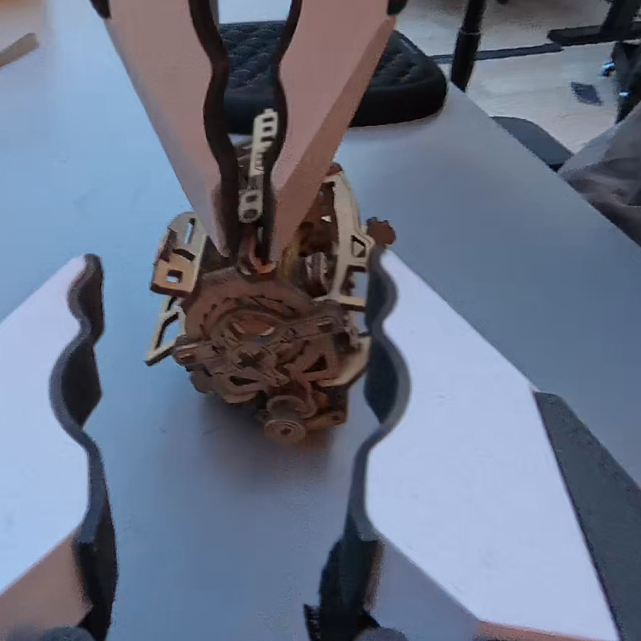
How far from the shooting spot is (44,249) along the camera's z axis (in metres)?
0.265

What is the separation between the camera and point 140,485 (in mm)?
196

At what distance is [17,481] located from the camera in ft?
0.240

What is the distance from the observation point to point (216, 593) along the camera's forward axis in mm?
178

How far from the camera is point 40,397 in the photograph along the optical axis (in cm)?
8.6

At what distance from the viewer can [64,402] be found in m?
0.088
